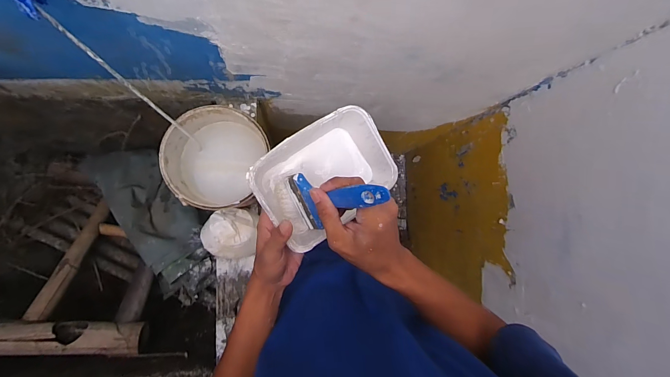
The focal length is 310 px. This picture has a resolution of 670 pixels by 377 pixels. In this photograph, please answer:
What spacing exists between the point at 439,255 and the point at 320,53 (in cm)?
91.7

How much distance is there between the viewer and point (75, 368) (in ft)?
2.44

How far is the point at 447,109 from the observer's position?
0.89m

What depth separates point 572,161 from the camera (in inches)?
24.23

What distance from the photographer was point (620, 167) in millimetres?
525

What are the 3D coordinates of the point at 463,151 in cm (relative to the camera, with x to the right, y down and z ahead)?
(41.5, -11.9, 100.8)

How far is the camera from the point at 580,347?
0.61 meters

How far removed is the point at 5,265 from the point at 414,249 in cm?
148.2

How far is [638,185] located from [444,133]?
24.95 inches

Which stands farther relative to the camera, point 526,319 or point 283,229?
point 526,319

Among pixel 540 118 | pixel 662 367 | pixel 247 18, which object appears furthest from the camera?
pixel 540 118

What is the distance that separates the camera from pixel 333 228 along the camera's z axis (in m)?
0.33

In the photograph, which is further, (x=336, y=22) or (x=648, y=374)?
(x=648, y=374)

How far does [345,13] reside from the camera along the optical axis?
1.369ft

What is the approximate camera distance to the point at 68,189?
1193 millimetres

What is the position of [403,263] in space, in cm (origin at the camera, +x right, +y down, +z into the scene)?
(7.6, 8.4, 34.8)

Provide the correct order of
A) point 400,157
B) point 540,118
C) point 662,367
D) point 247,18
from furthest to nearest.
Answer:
1. point 400,157
2. point 540,118
3. point 662,367
4. point 247,18

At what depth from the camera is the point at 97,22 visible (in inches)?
16.81

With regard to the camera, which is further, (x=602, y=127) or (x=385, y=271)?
(x=602, y=127)

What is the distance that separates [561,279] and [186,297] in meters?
1.04

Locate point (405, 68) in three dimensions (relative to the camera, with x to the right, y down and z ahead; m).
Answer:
(0.142, -0.241, 0.627)

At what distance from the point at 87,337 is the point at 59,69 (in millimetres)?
632

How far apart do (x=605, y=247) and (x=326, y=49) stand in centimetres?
60.3
